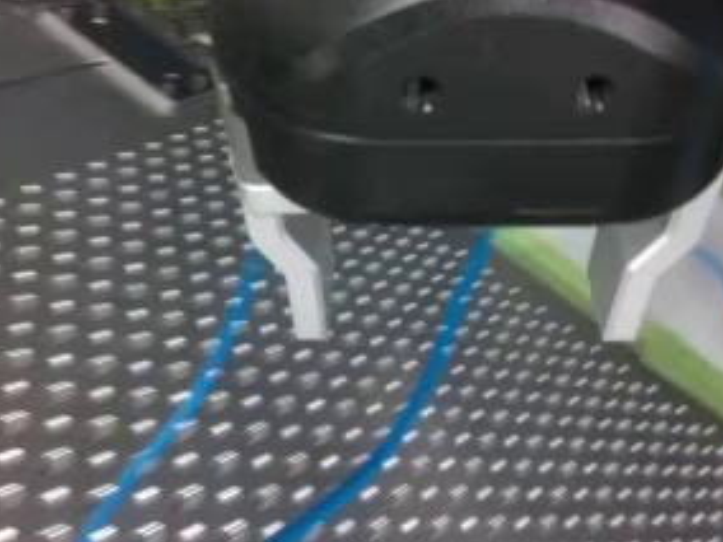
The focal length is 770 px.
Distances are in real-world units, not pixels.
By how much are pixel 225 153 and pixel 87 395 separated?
19.4 cm

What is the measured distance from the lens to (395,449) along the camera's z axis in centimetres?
32.6

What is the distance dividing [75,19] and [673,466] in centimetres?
42.5

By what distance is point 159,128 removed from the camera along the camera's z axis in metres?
0.432

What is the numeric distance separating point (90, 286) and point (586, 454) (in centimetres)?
24.3

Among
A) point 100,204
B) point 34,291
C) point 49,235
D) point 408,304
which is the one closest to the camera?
point 34,291

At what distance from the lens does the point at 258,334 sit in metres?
0.343

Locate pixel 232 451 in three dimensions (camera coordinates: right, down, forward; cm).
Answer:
(-4.8, 6.7, 29.0)

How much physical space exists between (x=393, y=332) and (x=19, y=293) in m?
0.169

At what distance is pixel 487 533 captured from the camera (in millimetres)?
312

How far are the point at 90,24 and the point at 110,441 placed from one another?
0.298 meters

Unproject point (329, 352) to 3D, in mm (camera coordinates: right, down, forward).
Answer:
(-15, 37, 354)

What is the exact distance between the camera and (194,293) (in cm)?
34.5

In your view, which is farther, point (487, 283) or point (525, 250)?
point (525, 250)

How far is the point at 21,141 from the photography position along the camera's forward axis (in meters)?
0.375

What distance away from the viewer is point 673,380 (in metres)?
0.466

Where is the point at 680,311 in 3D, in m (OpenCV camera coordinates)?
(0.229, 0.029, 0.543)

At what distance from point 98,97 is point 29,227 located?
121mm

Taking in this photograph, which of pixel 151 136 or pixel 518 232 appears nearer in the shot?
pixel 151 136

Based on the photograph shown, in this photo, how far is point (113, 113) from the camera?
0.425 meters

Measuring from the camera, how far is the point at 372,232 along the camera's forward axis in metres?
0.446

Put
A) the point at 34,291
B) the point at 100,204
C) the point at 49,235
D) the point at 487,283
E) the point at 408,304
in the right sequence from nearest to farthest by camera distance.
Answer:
1. the point at 34,291
2. the point at 49,235
3. the point at 100,204
4. the point at 408,304
5. the point at 487,283
